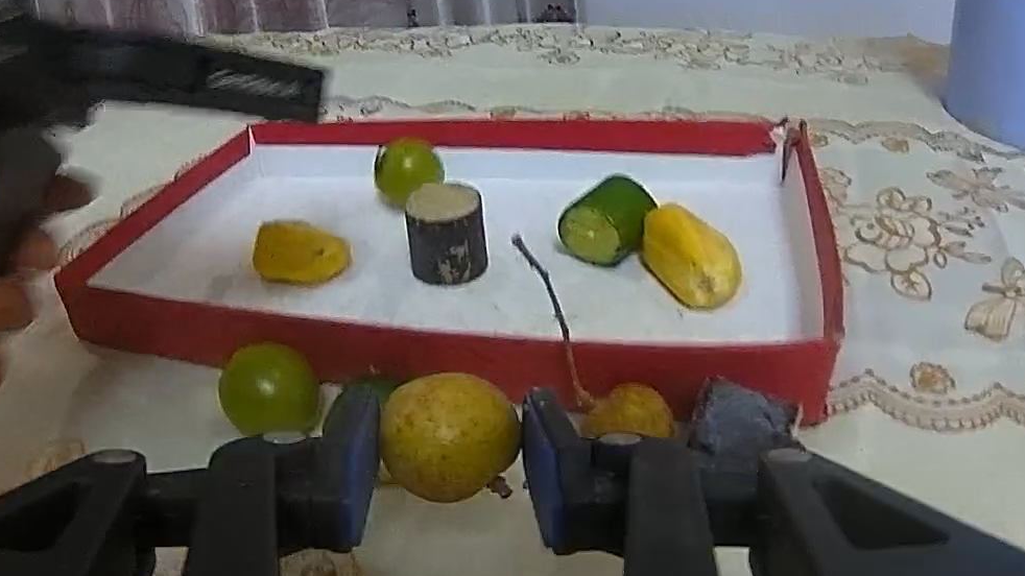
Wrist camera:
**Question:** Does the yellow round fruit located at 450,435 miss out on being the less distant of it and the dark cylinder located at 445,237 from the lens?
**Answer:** no

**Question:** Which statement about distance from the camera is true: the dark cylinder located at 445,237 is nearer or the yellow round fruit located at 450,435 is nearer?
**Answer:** the yellow round fruit is nearer

